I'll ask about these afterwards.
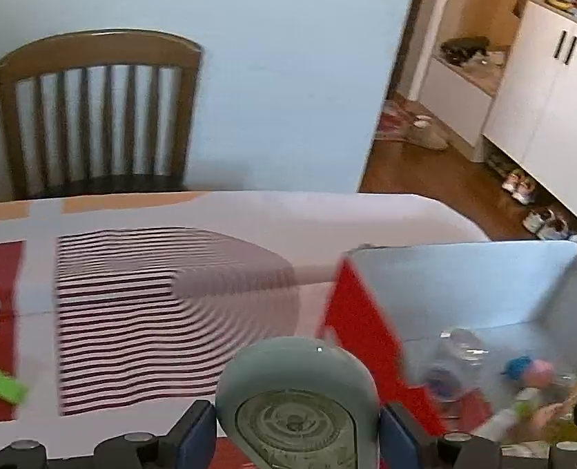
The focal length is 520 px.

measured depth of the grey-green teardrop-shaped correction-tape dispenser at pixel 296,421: 0.14m.
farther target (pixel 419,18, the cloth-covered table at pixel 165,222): Pixel 419,18.
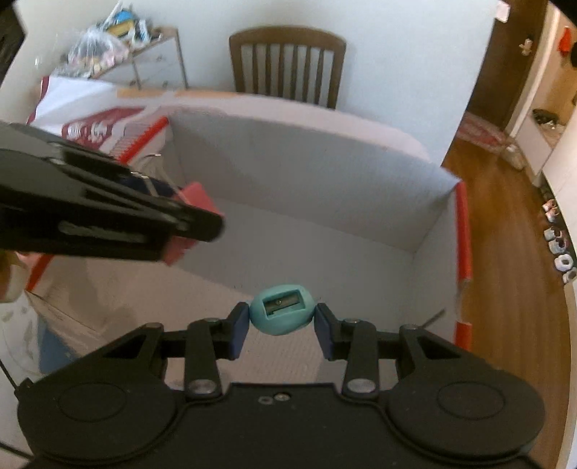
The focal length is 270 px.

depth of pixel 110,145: 0.39m.
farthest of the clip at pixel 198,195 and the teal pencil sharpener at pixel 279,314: The clip.
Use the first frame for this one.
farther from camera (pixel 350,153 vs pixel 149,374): Pixel 350,153.
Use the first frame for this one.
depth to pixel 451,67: 2.85m.
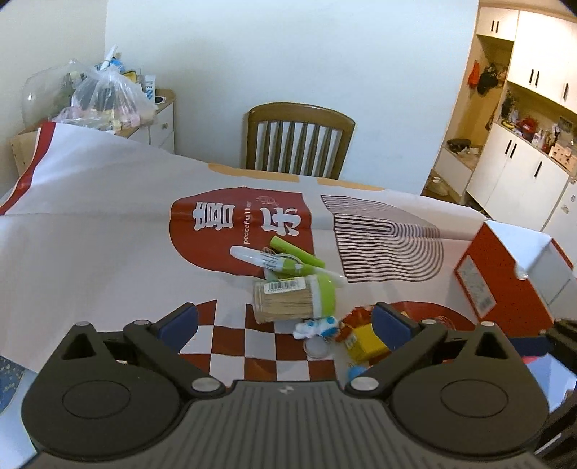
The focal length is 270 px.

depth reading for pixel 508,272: 0.28m.
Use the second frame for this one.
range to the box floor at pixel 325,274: 0.25m.
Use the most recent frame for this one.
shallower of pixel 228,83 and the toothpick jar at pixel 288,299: The toothpick jar at pixel 288,299.
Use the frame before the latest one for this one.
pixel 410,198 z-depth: 0.22m.
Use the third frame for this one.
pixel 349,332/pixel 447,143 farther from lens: Pixel 447,143.
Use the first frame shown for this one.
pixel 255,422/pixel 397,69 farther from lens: Pixel 397,69.
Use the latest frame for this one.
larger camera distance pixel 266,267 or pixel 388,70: Pixel 388,70.
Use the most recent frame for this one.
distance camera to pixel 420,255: 0.42m.
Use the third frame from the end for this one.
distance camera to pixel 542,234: 2.21m.
